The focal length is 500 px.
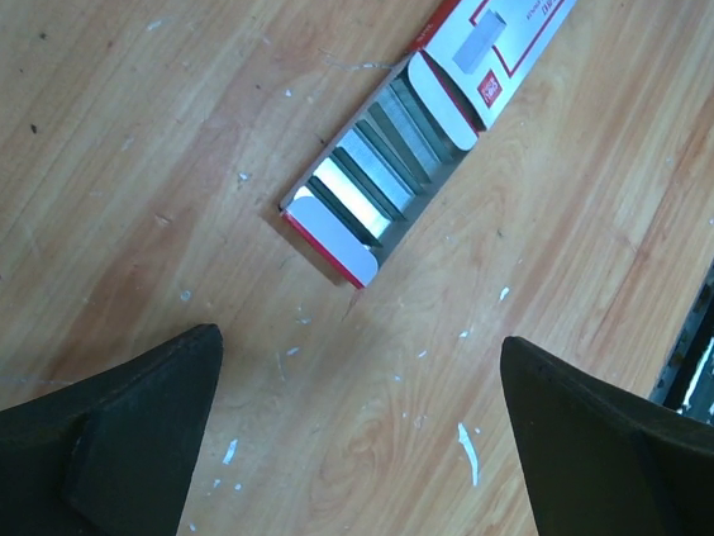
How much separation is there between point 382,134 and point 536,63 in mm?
85

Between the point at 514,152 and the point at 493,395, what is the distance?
104 mm

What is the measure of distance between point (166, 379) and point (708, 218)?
0.304 metres

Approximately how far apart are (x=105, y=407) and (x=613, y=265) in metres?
0.235

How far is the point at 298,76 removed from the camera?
155mm

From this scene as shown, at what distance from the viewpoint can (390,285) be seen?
0.182 meters

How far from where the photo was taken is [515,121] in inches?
7.91

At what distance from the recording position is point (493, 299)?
0.681 feet

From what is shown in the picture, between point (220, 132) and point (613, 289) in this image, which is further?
point (613, 289)

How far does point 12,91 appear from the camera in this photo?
0.396ft

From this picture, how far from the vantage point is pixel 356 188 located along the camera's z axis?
160 mm

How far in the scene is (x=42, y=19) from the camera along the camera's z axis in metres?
0.122

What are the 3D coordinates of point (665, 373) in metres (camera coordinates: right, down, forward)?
(0.180, 0.061, 0.284)

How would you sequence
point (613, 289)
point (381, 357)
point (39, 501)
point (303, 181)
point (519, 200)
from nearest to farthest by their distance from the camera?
point (39, 501), point (303, 181), point (381, 357), point (519, 200), point (613, 289)

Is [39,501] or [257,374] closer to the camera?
[39,501]

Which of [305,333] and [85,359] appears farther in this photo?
[305,333]

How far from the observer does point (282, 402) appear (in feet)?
0.547

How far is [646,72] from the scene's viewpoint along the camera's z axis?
23.7 cm

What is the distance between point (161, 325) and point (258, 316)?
0.030 m

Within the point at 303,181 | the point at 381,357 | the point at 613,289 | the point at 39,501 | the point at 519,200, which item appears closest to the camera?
the point at 39,501

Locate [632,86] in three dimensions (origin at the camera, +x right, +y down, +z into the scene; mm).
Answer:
(131, -86, 233)

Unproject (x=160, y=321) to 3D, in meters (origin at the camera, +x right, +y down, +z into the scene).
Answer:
(-0.058, 0.016, 0.144)

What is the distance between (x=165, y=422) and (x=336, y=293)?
7.6 centimetres
